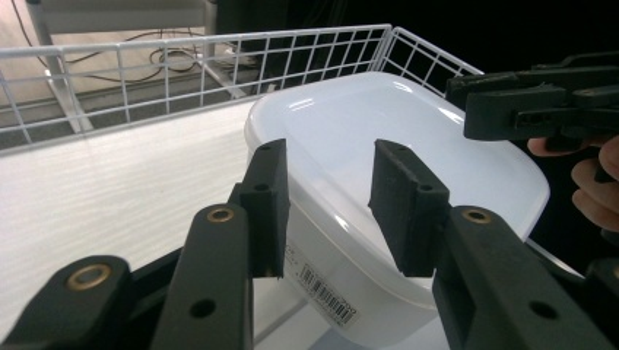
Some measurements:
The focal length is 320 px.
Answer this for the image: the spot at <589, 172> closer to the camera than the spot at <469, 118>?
nope
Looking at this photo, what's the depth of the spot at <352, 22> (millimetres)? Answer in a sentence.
It's roughly 1429mm from the lens.
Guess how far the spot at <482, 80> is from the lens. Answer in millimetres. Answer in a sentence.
I'd say 180mm.
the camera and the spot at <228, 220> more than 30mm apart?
yep
